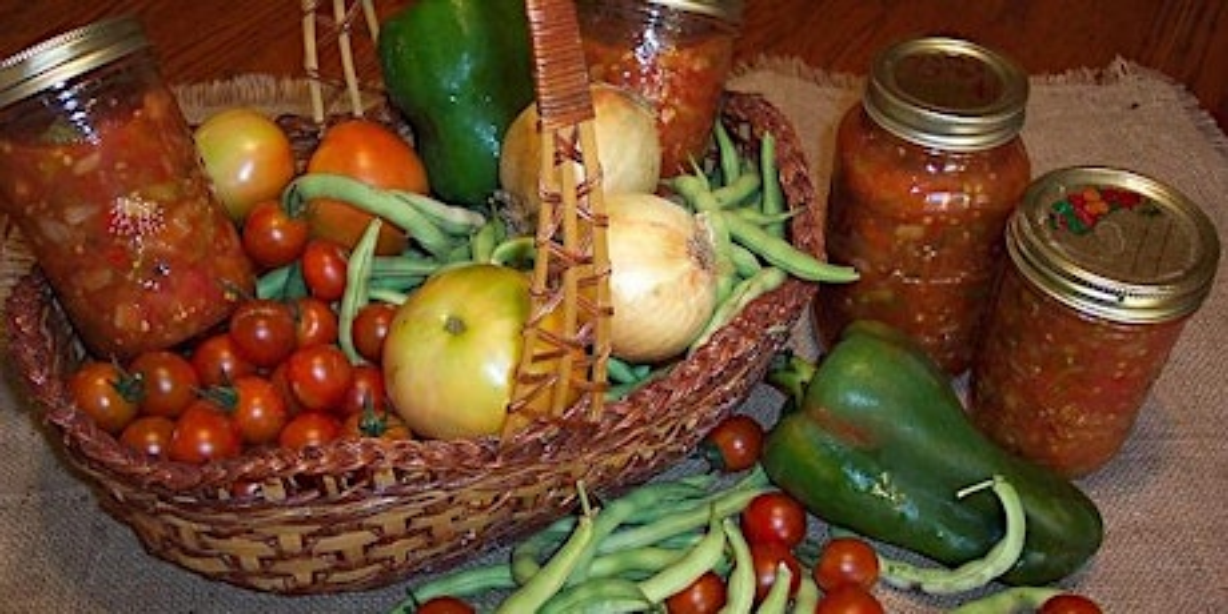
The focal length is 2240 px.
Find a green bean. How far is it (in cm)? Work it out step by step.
Location: (369, 206)
Opposite edges: (292, 182), (452, 238)
Apparent size = sqrt((452 - 292)**2 + (238 - 182)**2) = 170 px
Actual size ~ 7.3 cm
Distance = focal length * actual size / apparent size = 2240 * 7.3 / 170 = 96.2 cm
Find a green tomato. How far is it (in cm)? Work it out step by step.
Location: (457, 351)
Opposite edges: (425, 436), (489, 265)
Apparent size = sqrt((489 - 425)**2 + (436 - 265)**2) = 183 px
Actual size ~ 7.2 cm
Distance = focal length * actual size / apparent size = 2240 * 7.2 / 183 = 88.1 cm
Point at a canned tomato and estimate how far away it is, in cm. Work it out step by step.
Location: (925, 193)
Opposite edges: (900, 329), (954, 41)
Apparent size = sqrt((954 - 900)**2 + (329 - 41)**2) = 293 px
Actual size ~ 13.0 cm
Distance = focal length * actual size / apparent size = 2240 * 13.0 / 293 = 99.4 cm
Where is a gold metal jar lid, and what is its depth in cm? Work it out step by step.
Location: (1114, 244)
Opposite edges: (1013, 217), (1215, 270)
Apparent size = sqrt((1215 - 1013)**2 + (270 - 217)**2) = 209 px
Actual size ~ 8.9 cm
Distance = focal length * actual size / apparent size = 2240 * 8.9 / 209 = 95.4 cm
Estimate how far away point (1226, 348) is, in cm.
109.2
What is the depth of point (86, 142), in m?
0.882
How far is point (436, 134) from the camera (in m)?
1.016
